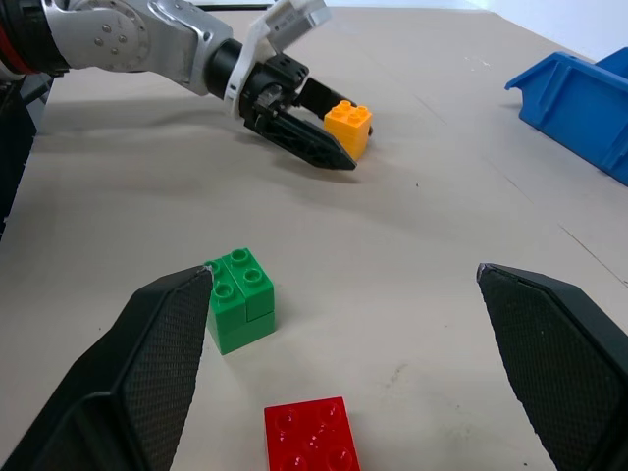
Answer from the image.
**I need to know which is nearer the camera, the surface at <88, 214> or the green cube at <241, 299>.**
the green cube at <241, 299>

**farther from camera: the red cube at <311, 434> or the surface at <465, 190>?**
the surface at <465, 190>

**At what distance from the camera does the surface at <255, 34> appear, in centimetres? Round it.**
27 cm

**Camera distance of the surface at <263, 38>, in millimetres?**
277 mm

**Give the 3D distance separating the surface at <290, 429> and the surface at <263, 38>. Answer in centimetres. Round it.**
25 cm

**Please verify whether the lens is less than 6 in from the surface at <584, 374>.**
yep

